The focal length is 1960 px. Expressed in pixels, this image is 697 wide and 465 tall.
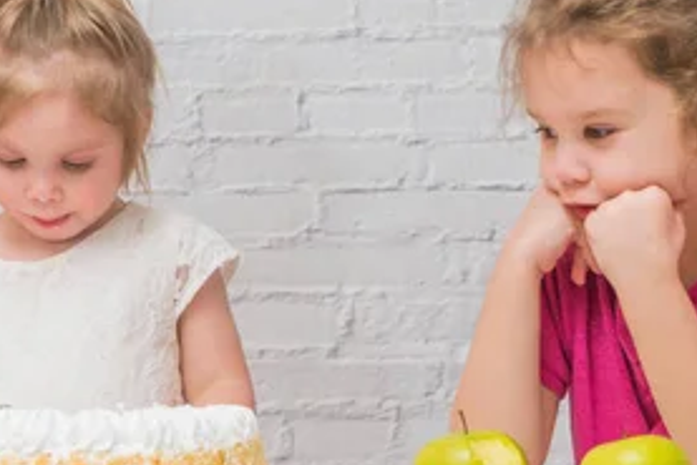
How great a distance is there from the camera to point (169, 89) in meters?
2.89

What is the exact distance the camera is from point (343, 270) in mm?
2877

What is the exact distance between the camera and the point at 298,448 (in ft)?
9.52

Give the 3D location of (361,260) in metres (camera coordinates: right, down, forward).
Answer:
(0.02, 0.04, 2.87)

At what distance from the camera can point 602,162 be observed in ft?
6.51

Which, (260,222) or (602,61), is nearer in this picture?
(602,61)

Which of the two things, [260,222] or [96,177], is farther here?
[260,222]

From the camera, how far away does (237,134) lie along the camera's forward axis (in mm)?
2882

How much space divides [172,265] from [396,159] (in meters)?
0.63

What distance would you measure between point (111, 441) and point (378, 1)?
1459mm

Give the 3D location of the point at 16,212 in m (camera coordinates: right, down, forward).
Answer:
(-0.38, -0.02, 2.25)

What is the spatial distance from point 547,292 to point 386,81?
2.52ft

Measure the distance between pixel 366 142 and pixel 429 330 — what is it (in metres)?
0.29

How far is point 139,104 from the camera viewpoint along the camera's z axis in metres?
2.26

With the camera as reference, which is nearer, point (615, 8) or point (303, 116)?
point (615, 8)

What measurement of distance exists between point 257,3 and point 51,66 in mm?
702

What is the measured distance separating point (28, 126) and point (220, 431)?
0.73 m

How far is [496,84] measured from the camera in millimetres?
2849

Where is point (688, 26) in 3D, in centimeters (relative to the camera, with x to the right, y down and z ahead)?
(35, -21, 202)

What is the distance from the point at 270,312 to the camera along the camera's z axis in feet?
9.48

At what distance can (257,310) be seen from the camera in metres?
2.89
